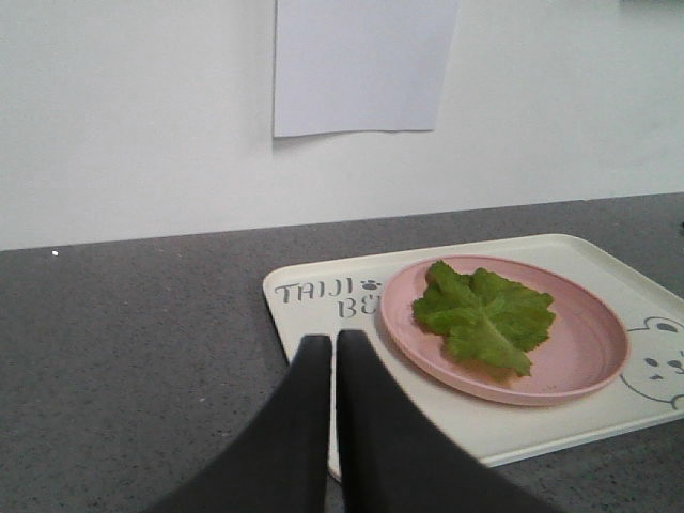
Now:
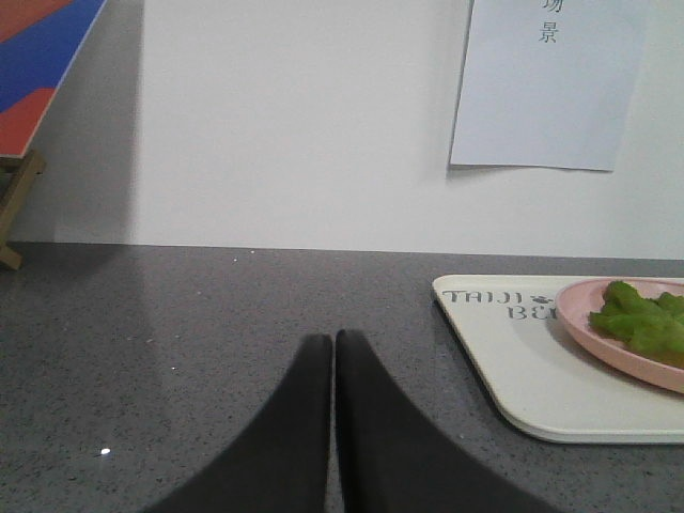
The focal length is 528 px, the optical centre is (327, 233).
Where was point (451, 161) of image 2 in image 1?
[275, 134]
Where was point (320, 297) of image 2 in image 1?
[137, 320]
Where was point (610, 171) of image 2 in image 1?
[432, 130]
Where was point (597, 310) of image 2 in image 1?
[421, 295]
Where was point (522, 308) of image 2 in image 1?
[352, 300]
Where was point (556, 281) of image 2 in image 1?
[386, 259]
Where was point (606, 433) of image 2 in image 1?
hidden
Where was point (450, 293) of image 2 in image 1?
[283, 289]
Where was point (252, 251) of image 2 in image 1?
[55, 254]
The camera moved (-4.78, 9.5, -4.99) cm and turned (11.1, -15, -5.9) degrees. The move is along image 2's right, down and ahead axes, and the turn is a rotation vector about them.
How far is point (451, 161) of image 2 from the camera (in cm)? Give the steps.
Same point in image 1: (275, 134)
Lens distortion: small
Corrected for the turn = (275, 134) rotated by (-11.1, 15, 5.9) degrees = (419, 240)
Shift in y = 240 - 161 = 79 px
Pixels from centre = 240 - 233 = 7 px
Depth = (focal length * move down - pixels from centre * move ahead) / shift = (528 * 9.5 - 7 * (-4.99)) / 79 = (5016 - (-34.93)) / 79 = 5050.93 / 79 = 63.9 cm
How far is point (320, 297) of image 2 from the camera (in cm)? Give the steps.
Same point in image 1: (137, 320)
Lens distortion: small
Corrected for the turn = (137, 320) rotated by (-11.1, 15, 5.9) degrees = (265, 408)
Shift in y = 408 - 297 = 111 px
Pixels from centre = 408 - 233 = 175 px
Depth = (focal length * move down - pixels from centre * move ahead) / shift = (528 * 9.5 - 175 * (-4.99)) / 111 = (5016 - (-873.25)) / 111 = 5889.25 / 111 = 53.1 cm
